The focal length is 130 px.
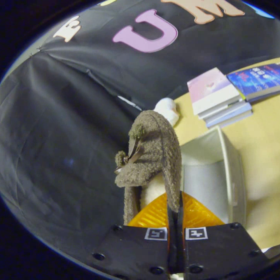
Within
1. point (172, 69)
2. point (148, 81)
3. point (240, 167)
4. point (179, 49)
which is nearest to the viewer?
point (240, 167)

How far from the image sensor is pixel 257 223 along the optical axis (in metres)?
0.122

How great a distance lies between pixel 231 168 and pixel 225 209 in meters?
0.168

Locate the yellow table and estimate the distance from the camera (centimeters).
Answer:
[274, 128], 19.4 centimeters

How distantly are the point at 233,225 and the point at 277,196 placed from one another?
0.242 metres

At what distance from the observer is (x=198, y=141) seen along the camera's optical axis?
224mm

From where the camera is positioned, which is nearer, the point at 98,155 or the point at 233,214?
the point at 233,214

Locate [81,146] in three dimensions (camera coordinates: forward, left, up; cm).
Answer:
(62.8, 31.2, -3.6)

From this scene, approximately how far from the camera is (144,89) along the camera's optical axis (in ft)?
2.582

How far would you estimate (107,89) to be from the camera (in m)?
0.798

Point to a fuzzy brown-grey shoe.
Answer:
(151,155)

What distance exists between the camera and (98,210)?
1.860ft

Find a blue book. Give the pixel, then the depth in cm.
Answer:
[264, 80], 21.3 cm

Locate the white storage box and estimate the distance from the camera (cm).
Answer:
[231, 167], 15.0 cm

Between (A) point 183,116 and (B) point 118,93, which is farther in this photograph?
(B) point 118,93

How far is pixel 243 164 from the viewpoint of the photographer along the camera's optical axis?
23.7 centimetres

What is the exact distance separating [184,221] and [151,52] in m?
0.811

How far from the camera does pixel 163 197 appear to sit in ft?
0.389

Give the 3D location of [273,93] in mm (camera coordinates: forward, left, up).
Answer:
(200, -387, 182)

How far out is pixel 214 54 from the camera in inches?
17.83

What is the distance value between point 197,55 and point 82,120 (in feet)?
2.442
